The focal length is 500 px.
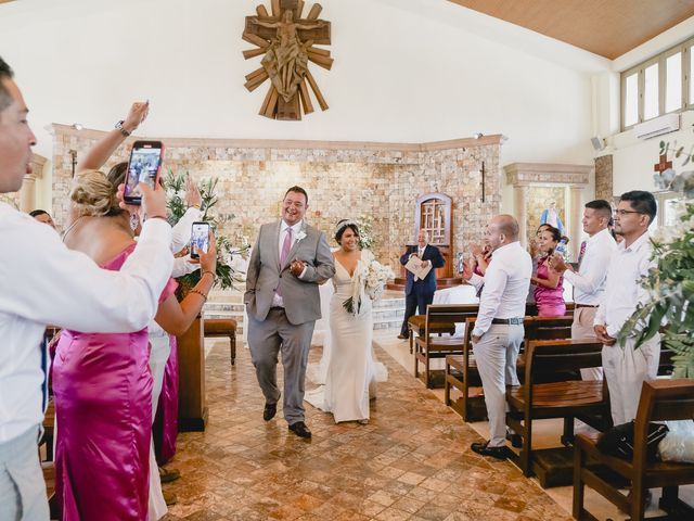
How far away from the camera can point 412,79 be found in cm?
1302

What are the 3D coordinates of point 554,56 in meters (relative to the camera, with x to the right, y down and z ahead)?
(5.53, -5.42, 13.27)

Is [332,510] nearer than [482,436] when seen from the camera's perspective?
Yes

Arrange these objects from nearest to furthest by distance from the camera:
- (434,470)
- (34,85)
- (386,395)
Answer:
1. (434,470)
2. (386,395)
3. (34,85)

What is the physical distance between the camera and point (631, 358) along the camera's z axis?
3.04 m

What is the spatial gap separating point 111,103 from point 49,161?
2.07 m

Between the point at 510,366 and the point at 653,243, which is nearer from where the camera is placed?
the point at 653,243

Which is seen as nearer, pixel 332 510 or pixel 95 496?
pixel 95 496

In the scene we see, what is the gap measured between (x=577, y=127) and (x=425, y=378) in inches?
428

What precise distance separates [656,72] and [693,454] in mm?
12179

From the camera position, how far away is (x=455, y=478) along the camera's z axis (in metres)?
3.26

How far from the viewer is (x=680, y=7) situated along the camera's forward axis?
406 inches

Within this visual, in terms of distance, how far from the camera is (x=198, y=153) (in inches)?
485

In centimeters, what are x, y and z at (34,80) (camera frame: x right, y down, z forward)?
(-732, -420, 1165)

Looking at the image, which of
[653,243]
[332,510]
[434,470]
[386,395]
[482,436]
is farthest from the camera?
[386,395]

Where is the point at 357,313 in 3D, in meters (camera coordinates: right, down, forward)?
(0.09, 0.48, 4.50)

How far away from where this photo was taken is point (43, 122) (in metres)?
11.7

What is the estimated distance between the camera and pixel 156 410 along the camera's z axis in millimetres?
3400

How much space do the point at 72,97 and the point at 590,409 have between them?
1274 cm

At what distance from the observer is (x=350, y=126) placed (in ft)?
42.5

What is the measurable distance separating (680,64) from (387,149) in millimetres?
6753

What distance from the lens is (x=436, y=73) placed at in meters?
13.0

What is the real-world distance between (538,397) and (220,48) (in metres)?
11.9
